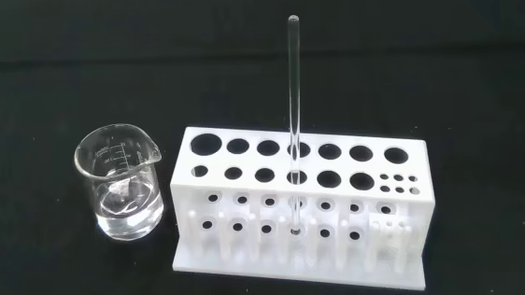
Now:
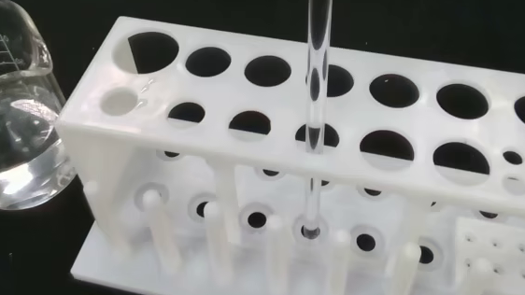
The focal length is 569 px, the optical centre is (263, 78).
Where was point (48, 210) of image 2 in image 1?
[147, 239]
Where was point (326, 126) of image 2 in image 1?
[300, 172]
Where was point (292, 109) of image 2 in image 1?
[283, 165]
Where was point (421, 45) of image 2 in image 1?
[344, 123]
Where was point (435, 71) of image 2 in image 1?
[348, 140]
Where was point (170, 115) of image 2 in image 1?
[225, 174]
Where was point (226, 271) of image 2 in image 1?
[256, 253]
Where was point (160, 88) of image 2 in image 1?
[217, 161]
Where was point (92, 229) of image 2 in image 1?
[179, 244]
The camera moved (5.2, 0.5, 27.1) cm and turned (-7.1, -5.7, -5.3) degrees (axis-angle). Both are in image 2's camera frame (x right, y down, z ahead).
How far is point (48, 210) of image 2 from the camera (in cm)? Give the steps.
Same point in image 1: (147, 239)
Lens distortion: small
With the camera's turn undone = (147, 239) rotated by (7.1, 5.7, 5.3) degrees = (197, 155)
Disparity in x = 197 - 48 = 149 px
Pixels from centre = 197 - 263 = -66 px
Depth = (focal length · move right - pixels from centre · move ahead) / disparity = (569 · 5.2 - (-66) · 27.1) / 149 = (2958.8 - (-1788.6)) / 149 = 4747.4 / 149 = 31.9 cm
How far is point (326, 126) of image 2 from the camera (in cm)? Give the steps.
Same point in image 1: (300, 172)
Lens distortion: small
With the camera's turn undone = (300, 172) rotated by (7.1, 5.7, 5.3) degrees = (351, 107)
Disparity in x = 351 - 326 = 25 px
Pixels from centre = 351 - 263 = 88 px
Depth = (focal length · move right - pixels from centre · move ahead) / disparity = (569 · 5.2 - 88 · 27.1) / 25 = (2958.8 - 2384.8) / 25 = 574 / 25 = 23.0 cm
